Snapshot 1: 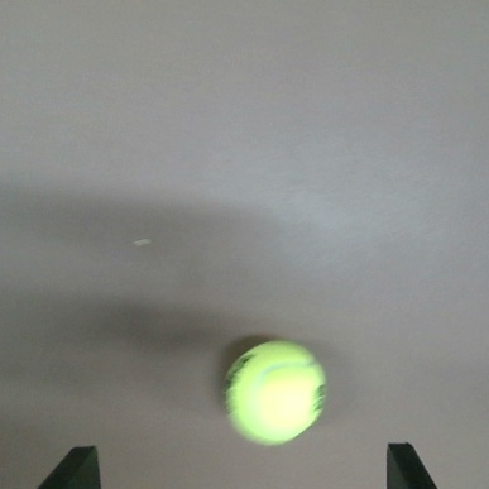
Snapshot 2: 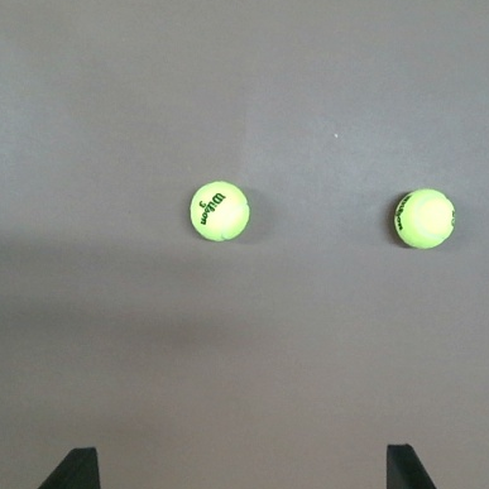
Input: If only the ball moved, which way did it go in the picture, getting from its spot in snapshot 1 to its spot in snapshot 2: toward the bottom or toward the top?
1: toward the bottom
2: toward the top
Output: 2
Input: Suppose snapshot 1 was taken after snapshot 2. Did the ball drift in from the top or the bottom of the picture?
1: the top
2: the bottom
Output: 1
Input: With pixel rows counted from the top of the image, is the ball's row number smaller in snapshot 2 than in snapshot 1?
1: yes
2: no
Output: 1
